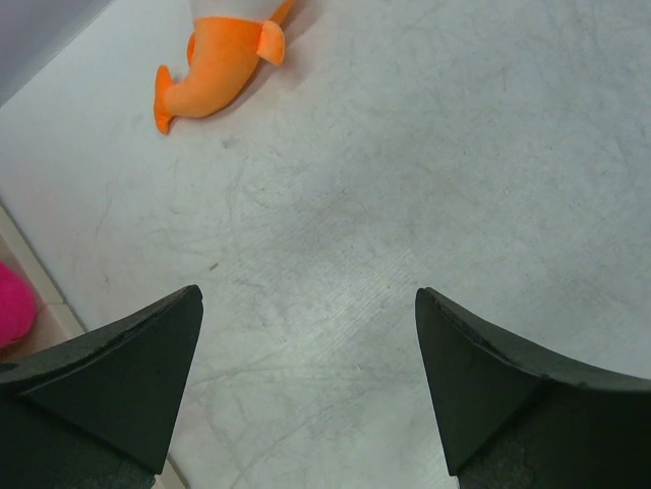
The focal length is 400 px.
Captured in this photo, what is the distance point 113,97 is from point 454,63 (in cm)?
37.7

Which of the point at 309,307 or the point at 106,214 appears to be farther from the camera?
the point at 106,214

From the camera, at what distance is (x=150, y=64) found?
1.496 ft

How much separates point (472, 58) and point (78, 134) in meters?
0.437

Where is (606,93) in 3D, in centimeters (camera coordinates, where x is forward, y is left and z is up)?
(34.5, -24.7, 13.6)

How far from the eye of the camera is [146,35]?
46.5cm

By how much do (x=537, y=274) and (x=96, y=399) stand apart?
338 millimetres

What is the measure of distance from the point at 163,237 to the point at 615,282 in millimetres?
414

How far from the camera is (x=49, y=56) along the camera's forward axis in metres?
0.498

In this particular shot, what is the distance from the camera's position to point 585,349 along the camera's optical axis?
0.315 meters

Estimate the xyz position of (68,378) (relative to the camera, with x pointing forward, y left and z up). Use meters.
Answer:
(0.073, 0.047, -0.024)

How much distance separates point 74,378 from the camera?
0.074 m

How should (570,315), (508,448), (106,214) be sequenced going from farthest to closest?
(106,214), (570,315), (508,448)

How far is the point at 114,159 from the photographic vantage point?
44.4 centimetres

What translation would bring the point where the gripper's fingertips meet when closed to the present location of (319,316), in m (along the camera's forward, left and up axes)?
(0.216, -0.002, -0.044)

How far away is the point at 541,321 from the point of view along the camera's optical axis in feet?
1.067

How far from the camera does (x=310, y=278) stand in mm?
373

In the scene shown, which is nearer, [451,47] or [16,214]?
[451,47]

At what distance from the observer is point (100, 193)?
44.0 cm

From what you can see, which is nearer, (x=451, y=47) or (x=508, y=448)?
(x=508, y=448)

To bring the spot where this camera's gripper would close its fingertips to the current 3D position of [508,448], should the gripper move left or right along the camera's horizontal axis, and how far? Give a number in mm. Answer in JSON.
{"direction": "right", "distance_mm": 40}

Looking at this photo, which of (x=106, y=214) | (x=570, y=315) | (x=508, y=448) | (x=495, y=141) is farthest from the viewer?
(x=106, y=214)

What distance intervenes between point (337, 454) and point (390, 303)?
0.138 m

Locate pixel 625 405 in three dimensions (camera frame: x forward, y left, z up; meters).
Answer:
(0.046, -0.035, -0.018)

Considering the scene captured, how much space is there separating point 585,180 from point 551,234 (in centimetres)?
5.5

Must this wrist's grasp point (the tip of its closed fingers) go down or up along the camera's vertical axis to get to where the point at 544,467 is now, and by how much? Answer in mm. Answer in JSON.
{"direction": "down", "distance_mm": 19}

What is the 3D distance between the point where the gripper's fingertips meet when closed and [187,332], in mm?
45
